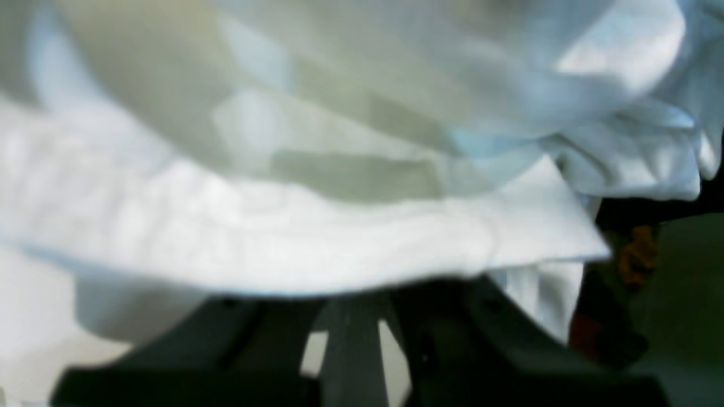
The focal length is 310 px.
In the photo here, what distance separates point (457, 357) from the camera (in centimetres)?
6.1

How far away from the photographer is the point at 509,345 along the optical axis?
5.5 cm

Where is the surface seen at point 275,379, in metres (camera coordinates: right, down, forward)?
(-0.012, 0.022, 0.039)

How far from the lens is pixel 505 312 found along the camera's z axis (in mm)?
65

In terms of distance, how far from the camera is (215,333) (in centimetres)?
5.5

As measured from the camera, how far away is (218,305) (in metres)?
0.064

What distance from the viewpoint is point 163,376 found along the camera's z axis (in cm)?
3.9

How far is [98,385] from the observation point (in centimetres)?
3.8

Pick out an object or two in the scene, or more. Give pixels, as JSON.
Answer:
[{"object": "t-shirt", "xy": [317, 170]}]

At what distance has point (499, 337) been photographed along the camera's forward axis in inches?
2.23

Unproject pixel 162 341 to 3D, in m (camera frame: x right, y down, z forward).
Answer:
(-0.035, 0.023, 0.052)
